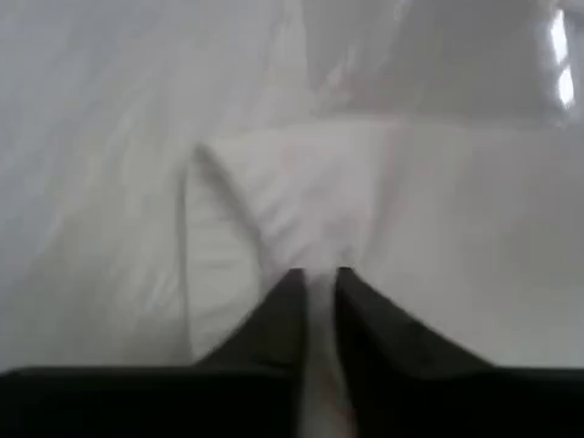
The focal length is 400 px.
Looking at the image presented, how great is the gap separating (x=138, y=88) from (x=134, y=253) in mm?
57

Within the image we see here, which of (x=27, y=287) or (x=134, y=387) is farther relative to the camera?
(x=27, y=287)

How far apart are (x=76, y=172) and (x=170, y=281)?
0.044m

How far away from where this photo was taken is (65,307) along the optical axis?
0.335ft

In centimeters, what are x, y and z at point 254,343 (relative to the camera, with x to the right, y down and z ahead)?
(-0.6, 2.0, 6.4)

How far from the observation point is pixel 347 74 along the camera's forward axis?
0.160m

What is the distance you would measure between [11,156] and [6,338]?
2.00 inches

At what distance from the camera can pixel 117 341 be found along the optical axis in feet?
0.341

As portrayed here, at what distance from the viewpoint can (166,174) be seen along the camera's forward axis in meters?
0.124

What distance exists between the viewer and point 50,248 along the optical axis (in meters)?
0.106

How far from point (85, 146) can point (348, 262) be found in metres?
0.091

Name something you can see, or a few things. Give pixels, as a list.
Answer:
- white fabric [295, 226]

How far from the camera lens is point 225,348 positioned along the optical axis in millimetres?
63

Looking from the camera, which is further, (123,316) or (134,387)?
(123,316)

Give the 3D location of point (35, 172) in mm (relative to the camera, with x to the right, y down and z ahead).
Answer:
(-74, -14, 110)

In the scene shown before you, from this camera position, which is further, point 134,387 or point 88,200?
point 88,200

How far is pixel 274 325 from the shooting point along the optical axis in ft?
0.233

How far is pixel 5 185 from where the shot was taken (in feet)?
0.349
